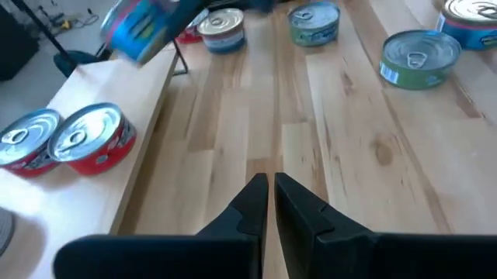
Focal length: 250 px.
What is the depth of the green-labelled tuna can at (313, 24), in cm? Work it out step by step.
True span ≈ 7.7 cm
Edge pixels: (290, 24), (338, 24)
Span in the image = 338 - 290 = 48 px
Distance = focal length × true span / span in the image = 250 × 7.7 / 48 = 40.1 cm
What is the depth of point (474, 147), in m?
0.26
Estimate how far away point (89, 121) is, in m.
0.29
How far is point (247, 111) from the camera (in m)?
0.36
